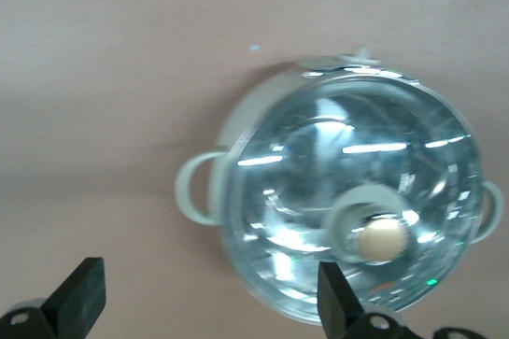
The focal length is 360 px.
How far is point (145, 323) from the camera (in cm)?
49.5
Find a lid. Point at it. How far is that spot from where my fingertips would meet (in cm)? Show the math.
Where the fingertips would meet: pixel (211, 280), depth: about 16.4 cm
Lid: pixel (357, 174), depth: about 41.4 cm
Forward = object depth - fingertip depth = 41.4 - 16.4 = 25.0 cm
Right of the fingertips: about 15.1 cm
Down from the fingertips: about -2.7 cm
Distance = sqrt(forward^2 + right^2 + down^2) = sqrt(25.0^2 + 15.1^2 + (-2.7)^2) = 29.3 cm
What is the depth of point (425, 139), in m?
0.36
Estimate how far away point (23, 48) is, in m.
0.41
